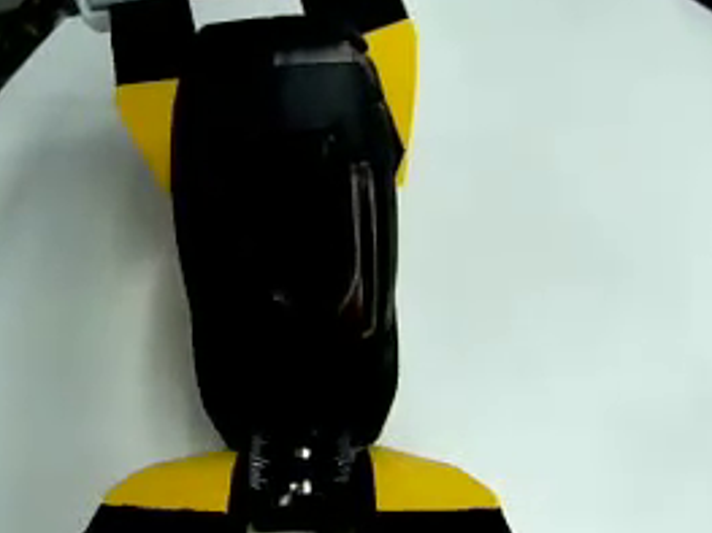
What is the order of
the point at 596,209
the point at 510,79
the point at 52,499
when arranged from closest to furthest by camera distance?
the point at 52,499, the point at 596,209, the point at 510,79

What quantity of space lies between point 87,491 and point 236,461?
2.22 inches

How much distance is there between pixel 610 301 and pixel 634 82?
0.536 feet

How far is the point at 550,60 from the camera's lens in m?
0.293

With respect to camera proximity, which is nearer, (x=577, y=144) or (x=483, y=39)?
(x=577, y=144)

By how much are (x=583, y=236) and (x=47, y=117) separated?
0.276 metres

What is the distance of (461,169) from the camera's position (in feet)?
0.734

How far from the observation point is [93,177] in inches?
9.26

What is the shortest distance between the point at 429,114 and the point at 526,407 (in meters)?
0.155

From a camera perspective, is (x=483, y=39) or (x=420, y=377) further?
(x=483, y=39)

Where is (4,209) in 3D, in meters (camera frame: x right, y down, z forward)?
(-0.155, -0.020, 0.219)

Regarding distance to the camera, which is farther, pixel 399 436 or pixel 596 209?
pixel 596 209

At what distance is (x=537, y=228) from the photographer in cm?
19.5

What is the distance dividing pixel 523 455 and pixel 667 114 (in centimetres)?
19.5

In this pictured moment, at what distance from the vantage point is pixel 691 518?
0.116 metres

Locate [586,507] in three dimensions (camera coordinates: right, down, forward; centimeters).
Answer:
(5.6, 6.0, 12.3)

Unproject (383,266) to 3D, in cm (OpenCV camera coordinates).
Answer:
(0.5, 0.0, 11.6)

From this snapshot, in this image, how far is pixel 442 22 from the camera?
34.0 centimetres

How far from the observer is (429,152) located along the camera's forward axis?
234 millimetres

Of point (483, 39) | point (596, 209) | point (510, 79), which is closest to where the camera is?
point (596, 209)

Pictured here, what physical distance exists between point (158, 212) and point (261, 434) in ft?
0.415

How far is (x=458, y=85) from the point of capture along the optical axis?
27.6cm

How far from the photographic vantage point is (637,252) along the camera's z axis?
0.598ft
